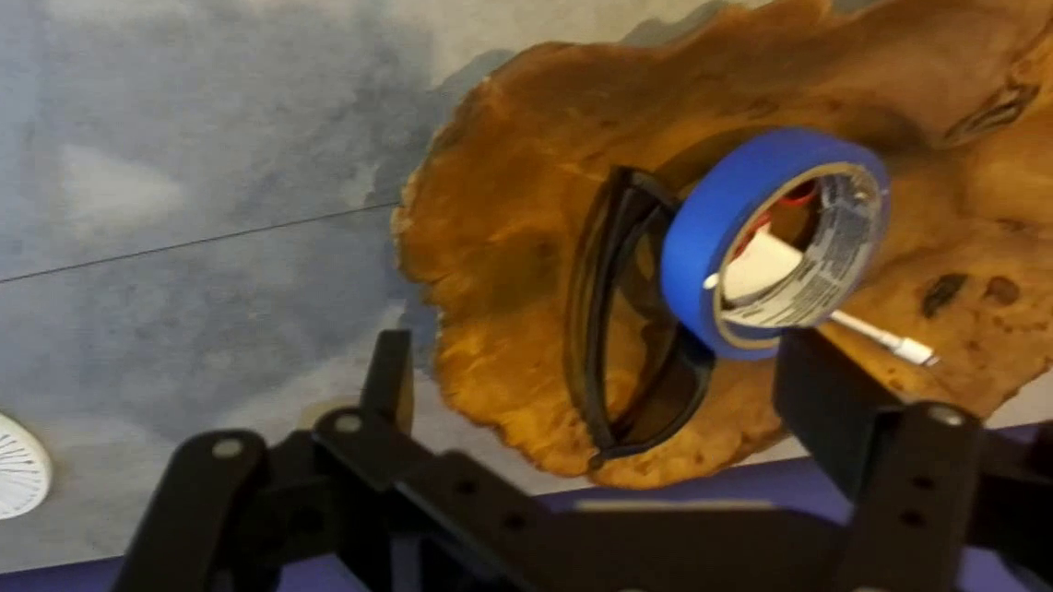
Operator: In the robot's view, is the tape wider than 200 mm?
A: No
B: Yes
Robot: A
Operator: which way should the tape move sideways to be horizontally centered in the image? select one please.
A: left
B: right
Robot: A
